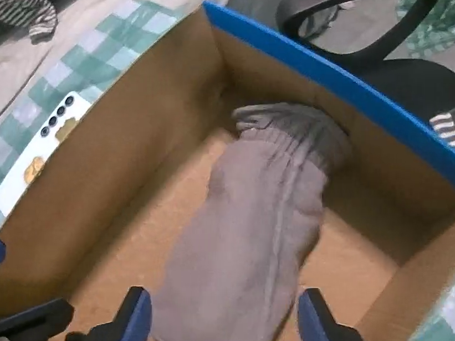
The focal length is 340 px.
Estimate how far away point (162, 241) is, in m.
0.291
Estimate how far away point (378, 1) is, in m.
1.103
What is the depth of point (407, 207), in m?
0.238
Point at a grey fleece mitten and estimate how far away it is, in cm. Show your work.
Pixel: (225, 296)
Opposite edges: (196, 215), (301, 262)
Size in the image = √((301 − 196)² + (262 − 215)²) = 115 px
True size ≈ 8.1 cm
Depth = focal length × true size ÷ size in the image = 340 × 8.1 ÷ 115 = 23.9 cm
